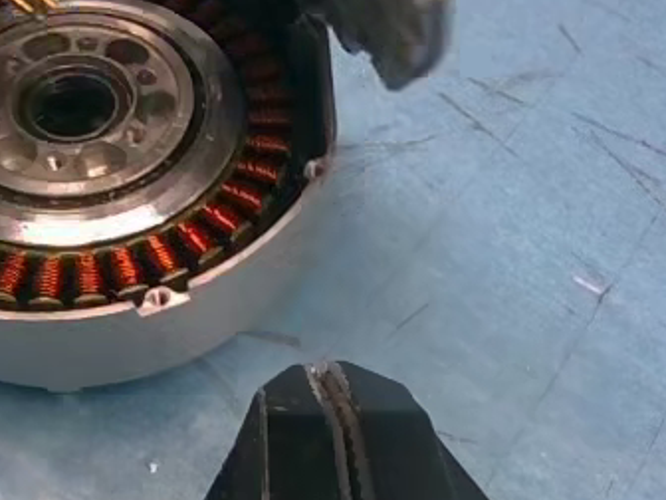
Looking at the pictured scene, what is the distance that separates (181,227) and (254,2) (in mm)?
53

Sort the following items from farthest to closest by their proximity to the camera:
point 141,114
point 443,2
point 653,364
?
1. point 653,364
2. point 141,114
3. point 443,2

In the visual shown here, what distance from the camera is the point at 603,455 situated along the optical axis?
0.15m

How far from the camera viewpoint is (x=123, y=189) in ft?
0.43

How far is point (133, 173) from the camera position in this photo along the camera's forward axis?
5.22 inches

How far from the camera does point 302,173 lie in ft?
0.45

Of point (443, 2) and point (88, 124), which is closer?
point (443, 2)

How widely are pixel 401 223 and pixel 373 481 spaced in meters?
0.11

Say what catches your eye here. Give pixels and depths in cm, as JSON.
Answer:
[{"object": "housing", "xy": [68, 171], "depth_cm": 13.1}]

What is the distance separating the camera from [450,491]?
73 millimetres

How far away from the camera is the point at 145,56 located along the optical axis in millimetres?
146

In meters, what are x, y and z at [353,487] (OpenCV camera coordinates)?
(0.002, 0.022, 0.071)

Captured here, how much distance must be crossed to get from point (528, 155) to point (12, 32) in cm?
11.8

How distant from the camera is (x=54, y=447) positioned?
130mm

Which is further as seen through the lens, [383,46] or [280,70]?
[280,70]

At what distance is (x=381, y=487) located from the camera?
0.233 feet

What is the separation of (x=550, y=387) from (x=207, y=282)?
2.98 inches

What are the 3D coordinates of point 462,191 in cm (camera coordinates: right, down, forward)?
(2.9, -1.3, 18.2)
